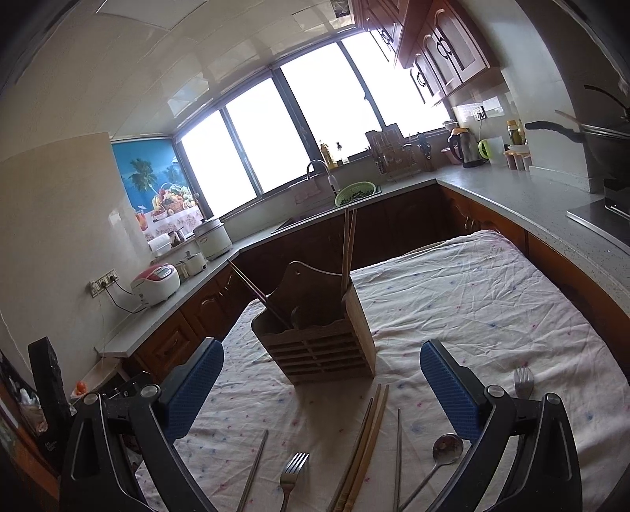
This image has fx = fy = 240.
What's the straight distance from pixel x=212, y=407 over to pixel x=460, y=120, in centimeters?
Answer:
233.5 centimeters.
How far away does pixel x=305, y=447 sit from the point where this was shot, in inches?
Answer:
10.1 inches.
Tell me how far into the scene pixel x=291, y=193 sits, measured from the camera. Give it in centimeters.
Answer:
201.7 centimeters.
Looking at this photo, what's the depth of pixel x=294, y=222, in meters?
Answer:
1.707 meters.
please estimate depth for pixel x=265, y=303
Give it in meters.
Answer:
0.374 meters.
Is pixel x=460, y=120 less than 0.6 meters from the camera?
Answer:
No.
